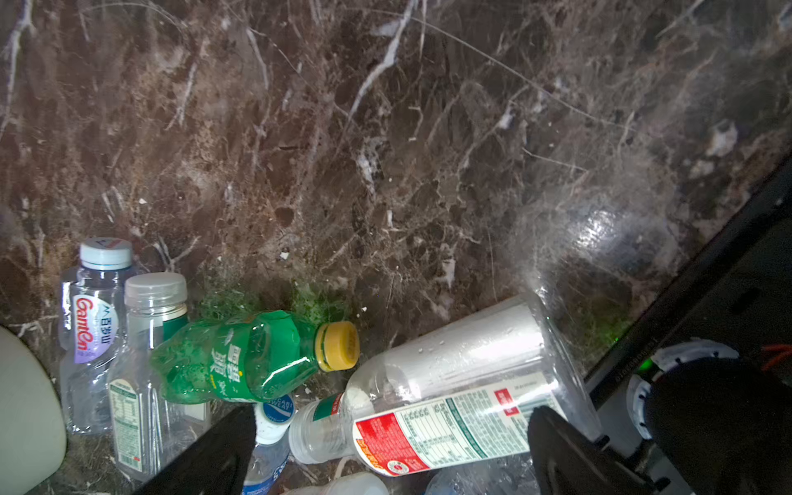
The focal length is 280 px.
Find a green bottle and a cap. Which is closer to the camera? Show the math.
Green bottle: pixel (243, 359), depth ≈ 18.3 cm
Cap: pixel (105, 253), depth ≈ 23.4 cm
Comparison: 18.3 < 23.4
Closer: green bottle
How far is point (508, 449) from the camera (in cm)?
13.6
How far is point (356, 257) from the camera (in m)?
0.213
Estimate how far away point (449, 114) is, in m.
0.179
